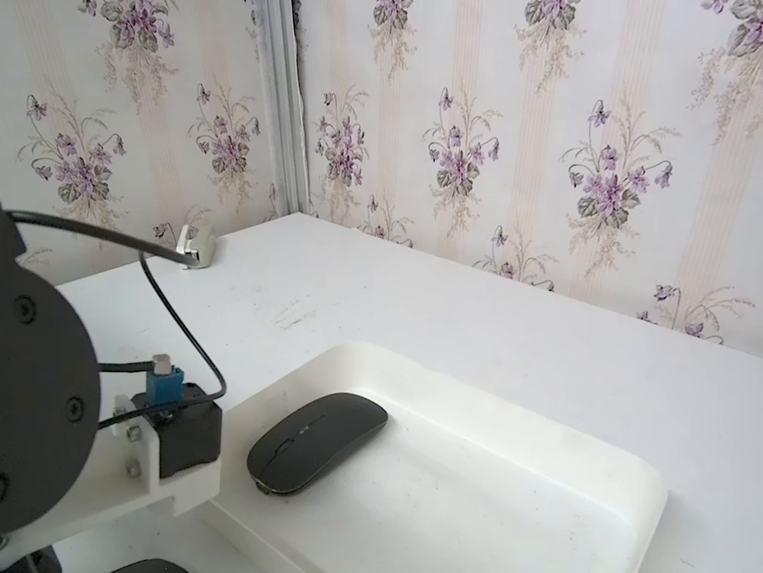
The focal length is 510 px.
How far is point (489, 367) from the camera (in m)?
0.494
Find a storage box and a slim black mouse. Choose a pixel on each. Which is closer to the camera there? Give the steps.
Storage box: pixel (458, 555), depth ≈ 31.1 cm
Slim black mouse: pixel (317, 441), depth ≈ 36.5 cm
Depths: 31.1 < 36.5
Closer: storage box
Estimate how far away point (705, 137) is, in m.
0.520
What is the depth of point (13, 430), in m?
0.119
